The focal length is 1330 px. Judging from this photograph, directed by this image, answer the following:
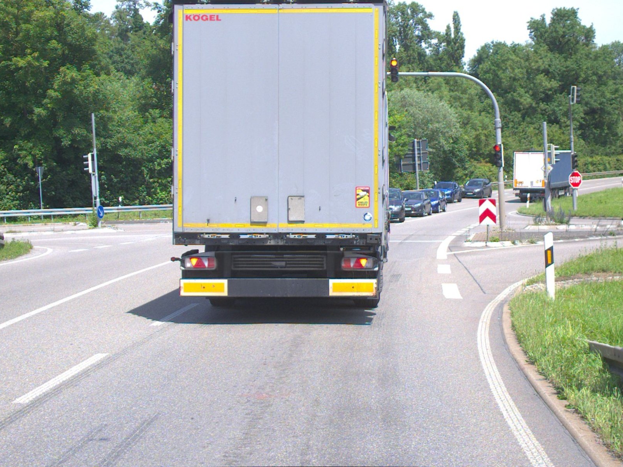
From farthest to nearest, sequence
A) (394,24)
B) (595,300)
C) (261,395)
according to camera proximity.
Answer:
(595,300) > (394,24) > (261,395)

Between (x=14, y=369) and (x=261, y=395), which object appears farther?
(x=14, y=369)

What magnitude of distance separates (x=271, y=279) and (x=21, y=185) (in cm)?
6032

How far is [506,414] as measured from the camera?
9.63m

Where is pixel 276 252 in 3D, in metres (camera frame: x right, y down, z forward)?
(-0.51, 0.27, 19.24)

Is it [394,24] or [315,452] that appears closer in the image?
[315,452]

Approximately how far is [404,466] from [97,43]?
234 feet

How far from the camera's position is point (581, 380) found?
10.4 meters

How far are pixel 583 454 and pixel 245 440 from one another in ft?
6.97

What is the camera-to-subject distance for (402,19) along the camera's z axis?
15303mm

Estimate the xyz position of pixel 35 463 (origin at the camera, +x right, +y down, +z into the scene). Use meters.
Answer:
(-1.64, 1.36, 7.91)

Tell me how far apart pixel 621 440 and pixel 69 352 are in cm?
708

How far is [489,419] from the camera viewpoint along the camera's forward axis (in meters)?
9.34

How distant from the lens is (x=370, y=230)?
1565 cm

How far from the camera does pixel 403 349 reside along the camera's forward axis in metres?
13.8

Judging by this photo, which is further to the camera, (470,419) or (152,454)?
(470,419)

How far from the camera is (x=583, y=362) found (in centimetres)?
1137

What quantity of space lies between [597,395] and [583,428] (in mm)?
766

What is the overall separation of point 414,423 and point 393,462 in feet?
4.58

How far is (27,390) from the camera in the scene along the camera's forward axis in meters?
10.9

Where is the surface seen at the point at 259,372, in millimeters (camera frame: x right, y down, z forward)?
(-467, 1246, 12029)

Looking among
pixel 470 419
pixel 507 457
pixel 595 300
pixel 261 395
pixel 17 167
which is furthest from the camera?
pixel 17 167

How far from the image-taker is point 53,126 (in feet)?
246
